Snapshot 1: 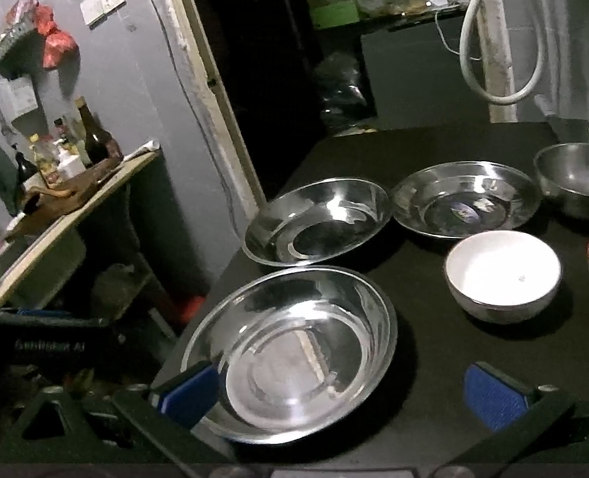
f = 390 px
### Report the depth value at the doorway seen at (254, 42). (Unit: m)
Roughly 1.243 m.

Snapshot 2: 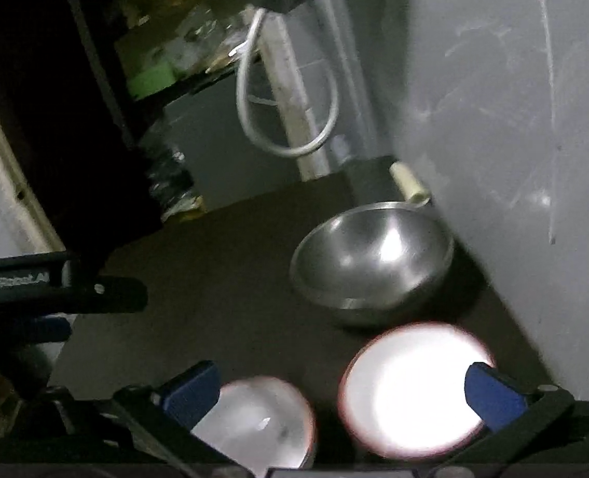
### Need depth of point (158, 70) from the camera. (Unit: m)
Roughly 1.719 m.

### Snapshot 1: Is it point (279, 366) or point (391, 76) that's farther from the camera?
Point (391, 76).

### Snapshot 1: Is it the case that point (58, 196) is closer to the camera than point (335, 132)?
Yes.

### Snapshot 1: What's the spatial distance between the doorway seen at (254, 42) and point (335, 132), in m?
Roughly 0.687 m.

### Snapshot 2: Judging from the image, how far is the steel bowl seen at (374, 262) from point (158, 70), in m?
Roughly 1.816 m.

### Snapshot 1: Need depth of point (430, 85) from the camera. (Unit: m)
Roughly 1.118 m.

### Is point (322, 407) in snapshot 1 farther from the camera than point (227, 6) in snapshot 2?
No.

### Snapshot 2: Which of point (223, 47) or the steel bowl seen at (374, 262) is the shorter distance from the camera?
The steel bowl seen at (374, 262).

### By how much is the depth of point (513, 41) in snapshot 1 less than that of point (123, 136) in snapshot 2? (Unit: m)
0.925 m.

